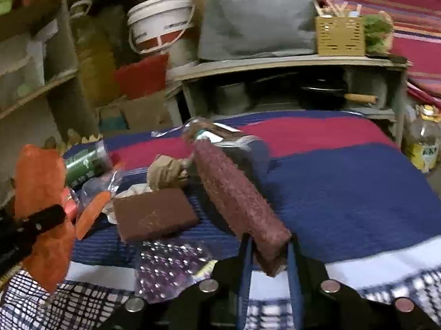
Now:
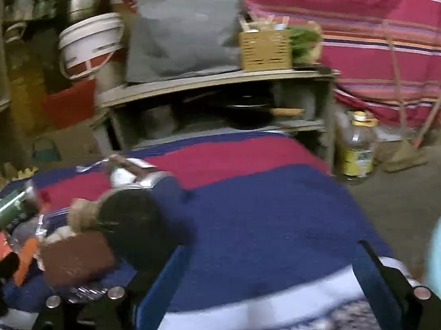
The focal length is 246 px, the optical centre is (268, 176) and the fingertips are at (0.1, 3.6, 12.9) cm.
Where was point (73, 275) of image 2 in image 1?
[150, 228]
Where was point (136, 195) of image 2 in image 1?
[229, 153]
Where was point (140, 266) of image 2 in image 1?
[222, 226]
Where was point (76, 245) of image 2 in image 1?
[154, 200]
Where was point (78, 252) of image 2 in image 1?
[156, 207]
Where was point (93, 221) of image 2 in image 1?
[176, 178]
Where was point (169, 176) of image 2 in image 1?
[258, 140]
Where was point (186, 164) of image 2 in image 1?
[269, 135]
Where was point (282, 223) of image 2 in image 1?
[369, 194]
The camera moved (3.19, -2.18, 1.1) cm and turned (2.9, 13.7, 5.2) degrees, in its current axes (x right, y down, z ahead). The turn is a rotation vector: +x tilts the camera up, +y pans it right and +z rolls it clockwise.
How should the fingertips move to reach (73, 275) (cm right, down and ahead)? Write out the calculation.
Same point in image 1: (150, 228)
Lens distortion: too large to triangulate
Estimated depth ~ 16.2 cm
Right of the camera ~ -18.3 cm
Down from the camera ~ 9.3 cm
Offset = (right, down, depth) - fingertips = (-18.3, 9.3, 16.2) - (0.1, 3.6, 12.9) = (-18.4, 5.7, 3.3) cm
Between the fingers? no
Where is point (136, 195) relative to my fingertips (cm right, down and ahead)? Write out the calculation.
Same point in image 1: (229, 153)
Lens distortion: too large to triangulate
Estimated depth ~ 18.8 cm
Right of the camera ~ -11.2 cm
Down from the camera ~ 1.6 cm
Offset = (right, down, depth) - fingertips = (-11.2, 1.6, 18.8) - (0.1, 3.6, 12.9) = (-11.3, -2.0, 5.9) cm
Between the fingers? no
